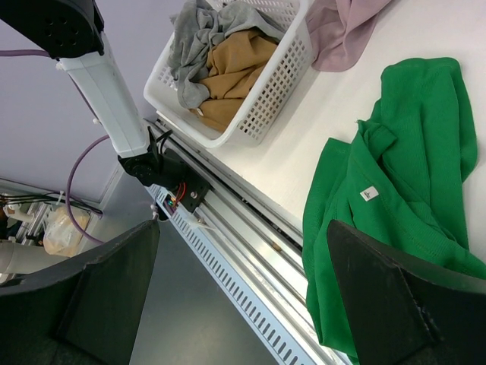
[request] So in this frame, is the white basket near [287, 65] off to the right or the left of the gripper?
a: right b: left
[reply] a
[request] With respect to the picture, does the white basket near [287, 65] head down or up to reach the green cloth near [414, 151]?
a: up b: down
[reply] b
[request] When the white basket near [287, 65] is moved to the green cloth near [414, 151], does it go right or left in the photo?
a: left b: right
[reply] b
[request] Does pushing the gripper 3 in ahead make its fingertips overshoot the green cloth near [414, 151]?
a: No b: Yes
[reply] a
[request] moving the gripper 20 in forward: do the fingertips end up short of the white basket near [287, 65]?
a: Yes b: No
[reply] b
